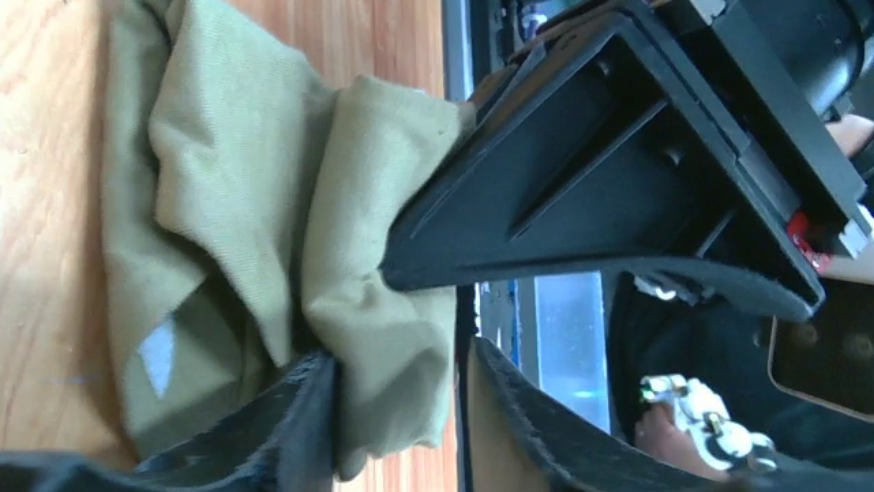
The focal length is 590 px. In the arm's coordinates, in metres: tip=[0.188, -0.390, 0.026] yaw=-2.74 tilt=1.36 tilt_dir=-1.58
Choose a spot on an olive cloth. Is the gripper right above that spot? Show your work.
Olive cloth: pixel (265, 166)
Spot straight below the gripper: (404, 347)
Gap right in the image ≈ -0.046 m
Gap up in the image ≈ 0.033 m
Image right, in the arm's axes = (cos(yaw), sin(yaw)) = (cos(-2.74), sin(-2.74)) = (-0.920, -0.391)
Image up, in the arm's axes = (-sin(yaw), cos(yaw)) = (0.391, -0.920)
Move = gap right × image right + gap up × image up = -0.046 × (-0.920, -0.391) + 0.033 × (0.391, -0.920) = (0.055, -0.012) m
Target = tip + move = (0.188, -0.390) + (0.055, -0.012) = (0.243, -0.402) m
Length of the move = √(0.055² + (-0.012)²) = 0.056 m
Lined up (within 0.02 m)? 0.056 ≥ 0.02, so no
